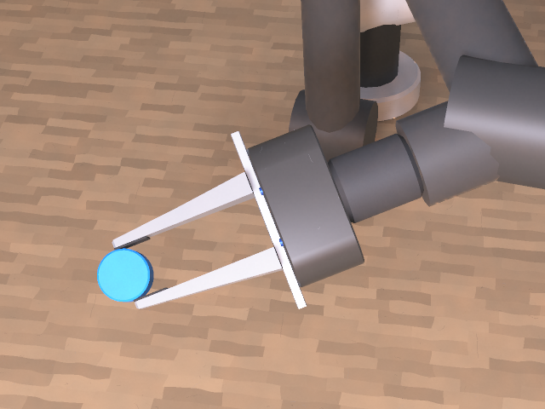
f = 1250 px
The cylinder width in centimetres? Round it.
Close to 3 cm.
I'd like the distance from the camera to the cylinder. Report lengths in centimetres. Round it.
78 cm.
